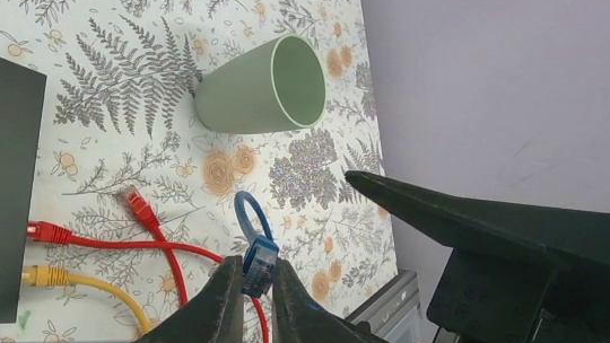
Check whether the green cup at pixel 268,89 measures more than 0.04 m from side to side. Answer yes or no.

yes

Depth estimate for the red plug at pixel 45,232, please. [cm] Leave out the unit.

28.7

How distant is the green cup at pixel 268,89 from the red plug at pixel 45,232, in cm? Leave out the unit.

18.9

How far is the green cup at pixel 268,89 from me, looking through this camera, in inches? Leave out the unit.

13.4

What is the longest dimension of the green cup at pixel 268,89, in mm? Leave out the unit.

117

